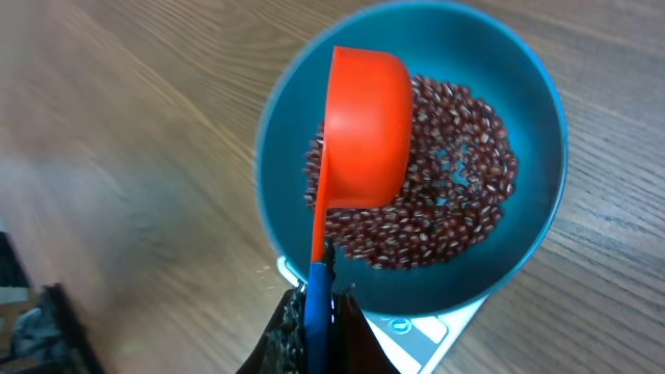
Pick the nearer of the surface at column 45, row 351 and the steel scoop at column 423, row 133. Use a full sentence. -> I'd need a view that shows the steel scoop, and this one doesn't.
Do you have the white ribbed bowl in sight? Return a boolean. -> False
depth of the surface at column 238, row 178
Use a full sentence. -> In camera coordinates, the surface at column 238, row 178 has a depth of 363 mm.
Distance of the deep blue bowl at column 540, row 156 from the lens? Use a full sentence. -> From where the picture was taken, the deep blue bowl at column 540, row 156 is about 167 mm away.
